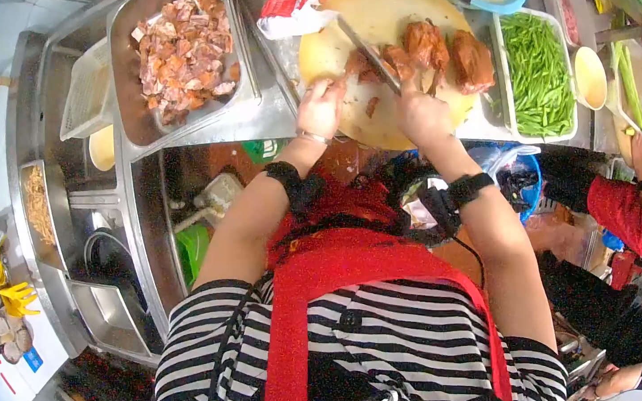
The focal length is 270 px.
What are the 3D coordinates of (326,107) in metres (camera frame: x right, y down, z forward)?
(0.007, -0.147, 0.417)

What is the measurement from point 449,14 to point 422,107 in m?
0.27

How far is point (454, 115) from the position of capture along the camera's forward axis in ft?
1.68

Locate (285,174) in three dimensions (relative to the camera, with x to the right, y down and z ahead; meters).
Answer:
(-0.051, -0.037, 0.390)

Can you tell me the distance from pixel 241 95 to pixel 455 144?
307mm

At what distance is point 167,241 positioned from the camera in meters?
0.77

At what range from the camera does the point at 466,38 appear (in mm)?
387

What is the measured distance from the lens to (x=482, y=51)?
389 mm

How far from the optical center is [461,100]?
50.0 cm

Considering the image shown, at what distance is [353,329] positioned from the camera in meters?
0.19

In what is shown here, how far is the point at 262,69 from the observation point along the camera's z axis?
0.50m

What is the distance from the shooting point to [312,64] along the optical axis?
45.7 cm

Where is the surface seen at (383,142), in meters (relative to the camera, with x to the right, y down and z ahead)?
(0.116, -0.108, 0.492)

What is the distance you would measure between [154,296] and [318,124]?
0.58 metres

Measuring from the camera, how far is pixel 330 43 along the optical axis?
0.44 metres
